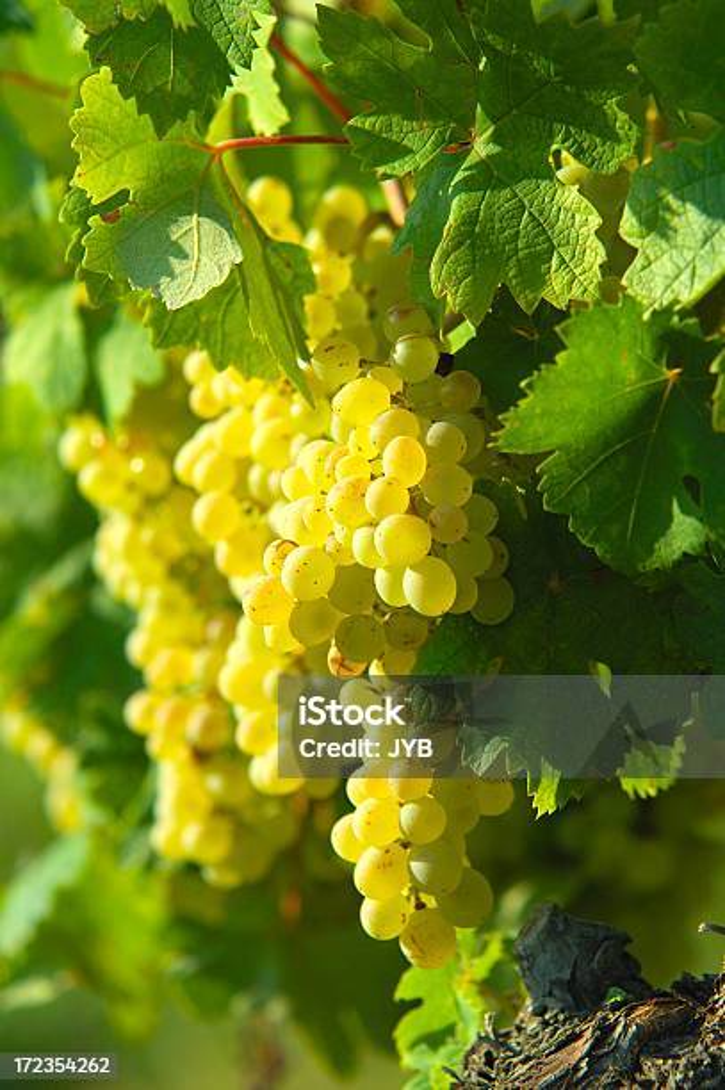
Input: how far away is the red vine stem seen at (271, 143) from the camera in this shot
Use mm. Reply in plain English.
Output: From the lens, the red vine stem seen at (271, 143) is about 692 mm away.
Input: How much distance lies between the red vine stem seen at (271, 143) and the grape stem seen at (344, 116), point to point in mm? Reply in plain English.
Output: The real-world distance between the red vine stem seen at (271, 143) and the grape stem seen at (344, 116) is approximately 65 mm.
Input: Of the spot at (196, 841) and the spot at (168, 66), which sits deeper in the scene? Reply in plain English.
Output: Of the spot at (196, 841) and the spot at (168, 66), the one farther from the camera is the spot at (196, 841).
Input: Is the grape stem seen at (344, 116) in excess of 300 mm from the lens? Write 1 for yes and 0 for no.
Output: 1
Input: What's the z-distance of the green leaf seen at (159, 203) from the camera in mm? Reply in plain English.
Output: The camera is separated from the green leaf seen at (159, 203) by 668 mm.
